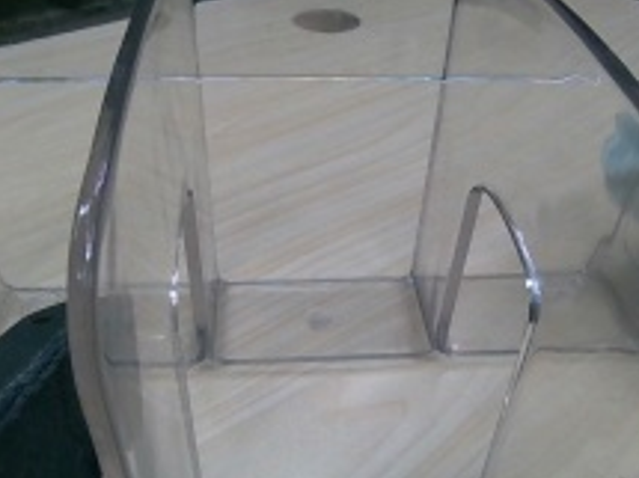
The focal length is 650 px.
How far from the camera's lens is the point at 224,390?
214 mm

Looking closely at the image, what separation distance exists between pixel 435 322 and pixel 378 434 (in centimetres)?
5.4

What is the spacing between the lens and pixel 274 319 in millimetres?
240

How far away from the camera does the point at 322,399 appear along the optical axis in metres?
0.212

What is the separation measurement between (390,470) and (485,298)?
0.087m

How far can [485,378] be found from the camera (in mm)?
219

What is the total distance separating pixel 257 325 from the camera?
0.238 metres

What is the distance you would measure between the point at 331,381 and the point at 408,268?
0.222ft

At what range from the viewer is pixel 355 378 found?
21.9 centimetres

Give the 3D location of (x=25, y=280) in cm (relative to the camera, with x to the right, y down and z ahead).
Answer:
(-11.5, 1.7, 25.5)

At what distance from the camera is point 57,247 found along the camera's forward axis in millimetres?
270

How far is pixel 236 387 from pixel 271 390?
0.012 m

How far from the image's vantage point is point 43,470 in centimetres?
6.9

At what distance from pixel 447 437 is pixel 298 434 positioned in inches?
1.86

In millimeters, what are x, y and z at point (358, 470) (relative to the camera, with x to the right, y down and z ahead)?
(12, 70, 191)

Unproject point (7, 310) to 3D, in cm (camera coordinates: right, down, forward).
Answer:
(-11.6, 2.7, 24.2)

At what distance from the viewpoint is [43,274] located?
257mm
